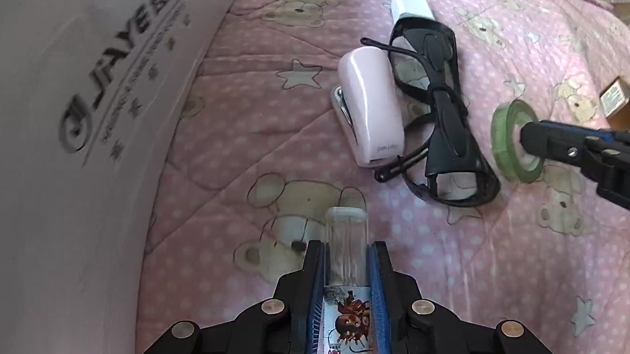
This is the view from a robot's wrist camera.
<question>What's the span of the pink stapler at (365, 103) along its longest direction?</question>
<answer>5.9 centimetres</answer>
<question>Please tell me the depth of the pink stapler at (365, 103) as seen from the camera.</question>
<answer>13.2 centimetres</answer>
